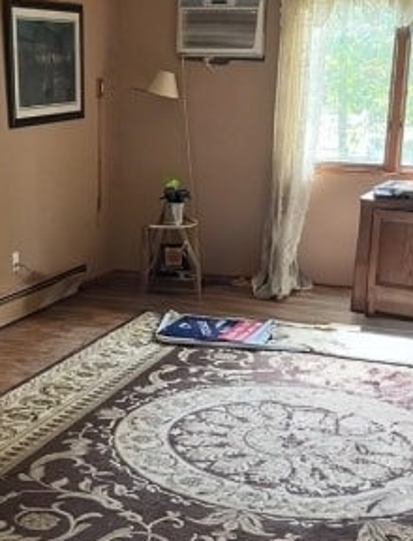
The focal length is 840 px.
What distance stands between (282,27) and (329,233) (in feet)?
4.63

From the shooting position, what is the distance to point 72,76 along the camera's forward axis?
221 inches

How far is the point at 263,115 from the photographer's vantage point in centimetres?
596

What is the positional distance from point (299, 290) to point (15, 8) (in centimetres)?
258

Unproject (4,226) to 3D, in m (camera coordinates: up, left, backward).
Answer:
(0.26, 1.20, -5.03)

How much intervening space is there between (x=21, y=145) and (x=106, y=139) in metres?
1.14

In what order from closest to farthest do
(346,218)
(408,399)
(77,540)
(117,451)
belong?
1. (77,540)
2. (117,451)
3. (408,399)
4. (346,218)

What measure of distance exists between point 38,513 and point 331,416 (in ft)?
4.75

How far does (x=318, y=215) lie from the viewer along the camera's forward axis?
5988 mm

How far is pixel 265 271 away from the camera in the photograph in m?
5.94

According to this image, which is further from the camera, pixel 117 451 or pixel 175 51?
pixel 175 51

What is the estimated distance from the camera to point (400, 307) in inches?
210

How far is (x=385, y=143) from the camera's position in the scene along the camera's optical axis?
5.73 m

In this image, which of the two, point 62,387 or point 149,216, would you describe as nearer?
point 62,387

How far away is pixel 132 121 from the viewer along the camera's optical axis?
630 centimetres

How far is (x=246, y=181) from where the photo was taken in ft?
20.0

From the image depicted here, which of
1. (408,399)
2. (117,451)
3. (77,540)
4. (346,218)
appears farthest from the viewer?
(346,218)

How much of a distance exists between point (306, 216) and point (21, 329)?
2.21 m

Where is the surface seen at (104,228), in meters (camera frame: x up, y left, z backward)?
(0.31, 0.76, -6.28)

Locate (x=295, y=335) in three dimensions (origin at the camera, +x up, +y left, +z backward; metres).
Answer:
(-0.38, -0.52, -4.92)

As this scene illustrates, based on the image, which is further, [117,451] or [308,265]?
[308,265]

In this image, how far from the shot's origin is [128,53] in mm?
6208

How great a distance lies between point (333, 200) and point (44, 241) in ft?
6.57
